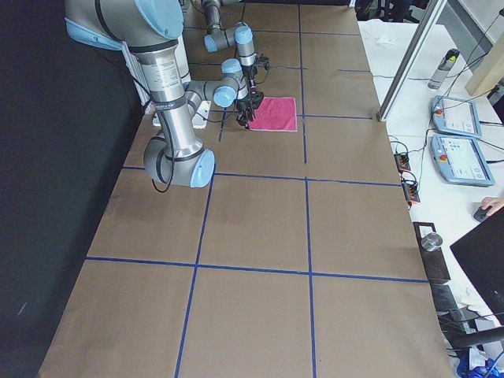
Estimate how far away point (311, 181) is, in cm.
122.8
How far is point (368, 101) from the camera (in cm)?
152.4
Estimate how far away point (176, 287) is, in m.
0.98
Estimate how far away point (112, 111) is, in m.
1.32
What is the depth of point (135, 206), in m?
1.15
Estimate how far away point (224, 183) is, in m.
1.22
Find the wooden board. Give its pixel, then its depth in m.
(489, 71), 1.595 m
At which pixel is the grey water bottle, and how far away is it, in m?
(448, 61), 1.621 m
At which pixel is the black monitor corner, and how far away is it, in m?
(480, 252), 0.880 m
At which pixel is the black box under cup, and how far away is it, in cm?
(435, 268), 105.2 cm
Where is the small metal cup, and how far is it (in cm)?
(431, 242), 108.1 cm
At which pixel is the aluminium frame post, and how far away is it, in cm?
(435, 12), 101.5 cm
